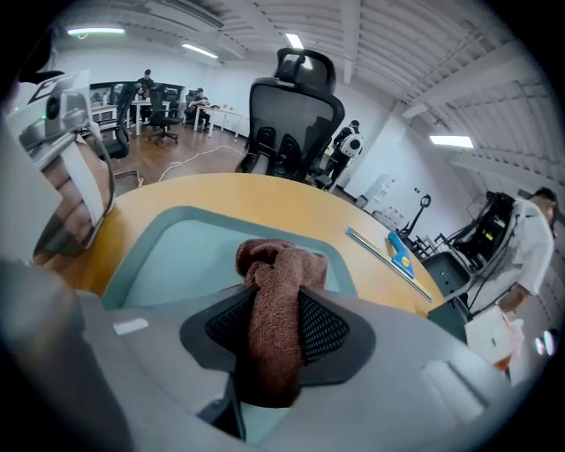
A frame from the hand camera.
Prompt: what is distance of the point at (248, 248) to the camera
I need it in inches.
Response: 5.2 in

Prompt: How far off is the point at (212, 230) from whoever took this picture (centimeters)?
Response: 14.8 cm

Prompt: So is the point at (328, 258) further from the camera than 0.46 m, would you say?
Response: nope

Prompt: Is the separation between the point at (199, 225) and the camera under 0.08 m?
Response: nope

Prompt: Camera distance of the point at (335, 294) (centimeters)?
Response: 8.0 cm

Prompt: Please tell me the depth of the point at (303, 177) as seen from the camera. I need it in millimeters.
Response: 703 mm

